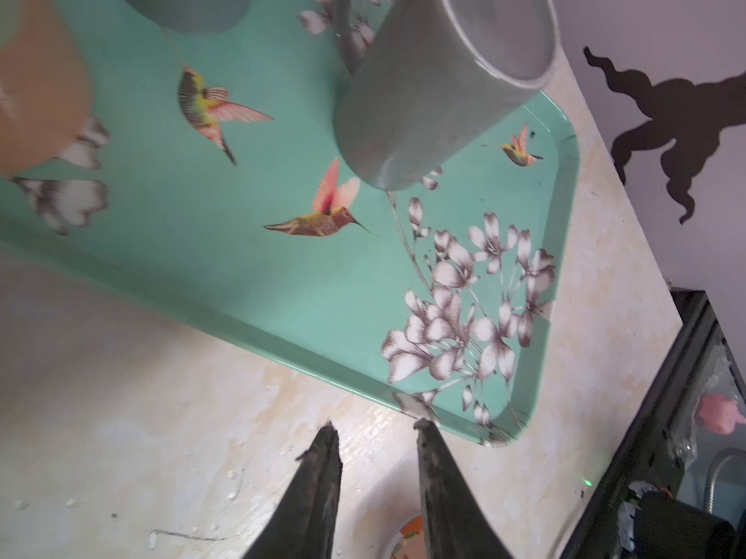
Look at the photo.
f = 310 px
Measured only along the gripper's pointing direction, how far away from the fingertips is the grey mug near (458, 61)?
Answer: 9.0 centimetres
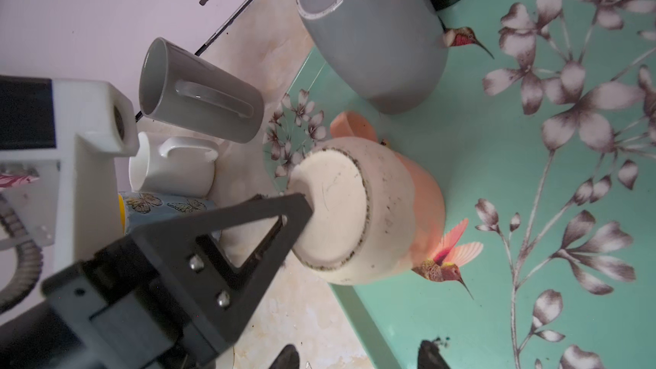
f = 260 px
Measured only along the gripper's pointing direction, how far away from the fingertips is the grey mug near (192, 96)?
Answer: 22.1 centimetres
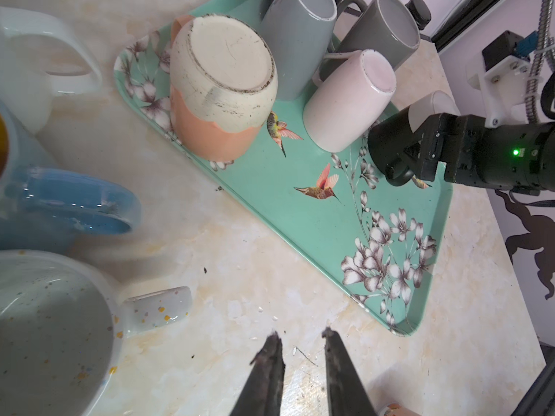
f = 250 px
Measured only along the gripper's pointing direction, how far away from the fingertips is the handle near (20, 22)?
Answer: 12.4 centimetres
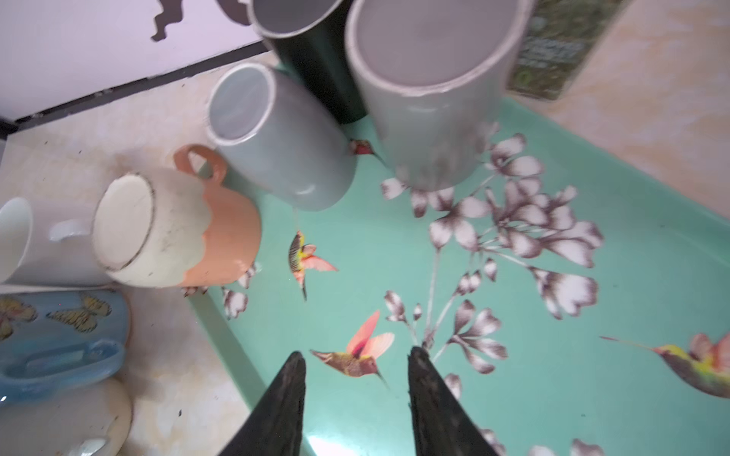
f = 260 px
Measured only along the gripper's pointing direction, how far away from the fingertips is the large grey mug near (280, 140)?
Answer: 9.9 centimetres
